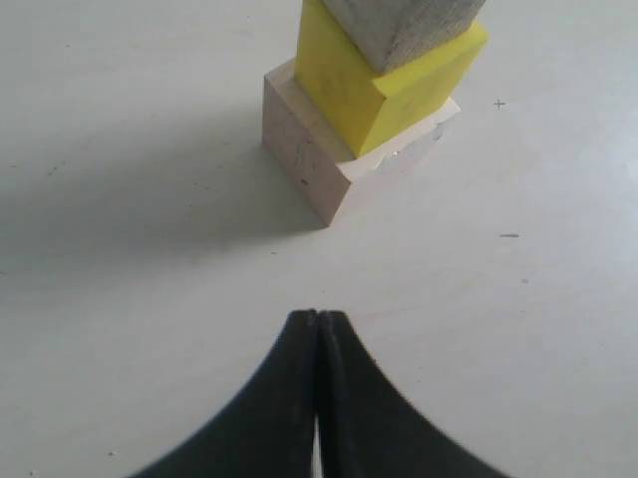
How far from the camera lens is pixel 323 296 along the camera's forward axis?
31.0 centimetres

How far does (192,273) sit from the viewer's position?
0.999ft

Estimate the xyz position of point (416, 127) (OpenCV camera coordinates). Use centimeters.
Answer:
(5.3, -4.8, 26.5)

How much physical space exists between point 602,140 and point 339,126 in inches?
9.49

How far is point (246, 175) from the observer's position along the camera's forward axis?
1.085ft

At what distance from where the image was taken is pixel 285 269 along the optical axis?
313 millimetres

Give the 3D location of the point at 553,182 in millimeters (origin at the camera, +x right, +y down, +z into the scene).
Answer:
(172, -25, 360)

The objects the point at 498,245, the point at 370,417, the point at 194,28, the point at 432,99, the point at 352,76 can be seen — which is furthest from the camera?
the point at 194,28

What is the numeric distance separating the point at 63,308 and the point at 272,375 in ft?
0.814

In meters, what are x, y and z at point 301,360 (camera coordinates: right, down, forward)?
(-0.003, 0.027, 0.091)

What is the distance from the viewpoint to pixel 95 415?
27.2cm

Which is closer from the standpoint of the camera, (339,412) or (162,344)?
(339,412)

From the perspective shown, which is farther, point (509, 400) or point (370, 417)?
point (509, 400)

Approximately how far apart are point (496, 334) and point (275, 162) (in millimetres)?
184

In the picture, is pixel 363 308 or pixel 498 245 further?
pixel 498 245

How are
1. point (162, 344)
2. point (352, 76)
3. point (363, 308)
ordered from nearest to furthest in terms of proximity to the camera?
point (352, 76)
point (162, 344)
point (363, 308)

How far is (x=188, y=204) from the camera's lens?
31.9 cm

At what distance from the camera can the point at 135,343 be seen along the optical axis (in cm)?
28.7

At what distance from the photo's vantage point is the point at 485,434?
0.969ft

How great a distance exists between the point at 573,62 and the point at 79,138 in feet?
1.239

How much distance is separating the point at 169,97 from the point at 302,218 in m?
0.127

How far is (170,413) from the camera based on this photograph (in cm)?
27.7
